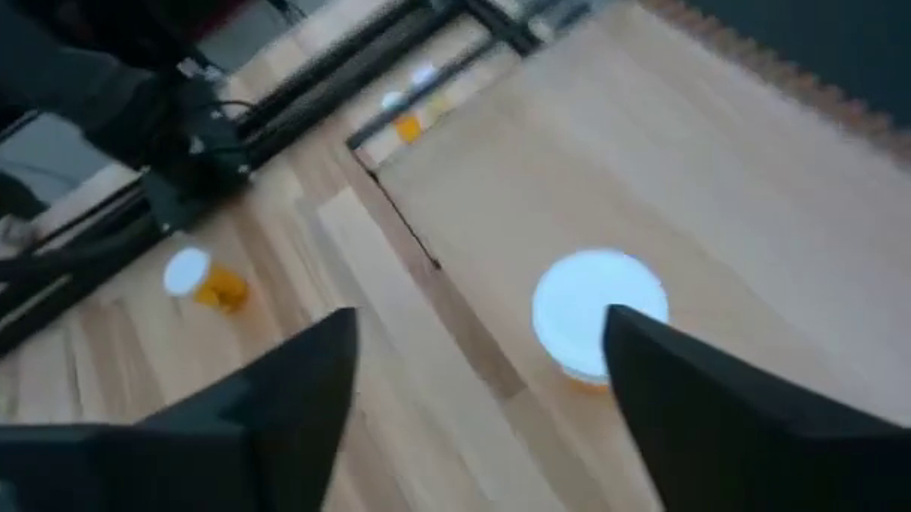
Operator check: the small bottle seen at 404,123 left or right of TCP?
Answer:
left
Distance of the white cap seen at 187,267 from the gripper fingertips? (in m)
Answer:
0.410 m
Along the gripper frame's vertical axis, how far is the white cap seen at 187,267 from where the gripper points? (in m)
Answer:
down: 0.120 m
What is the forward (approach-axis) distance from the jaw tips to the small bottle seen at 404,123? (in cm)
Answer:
42.7 cm
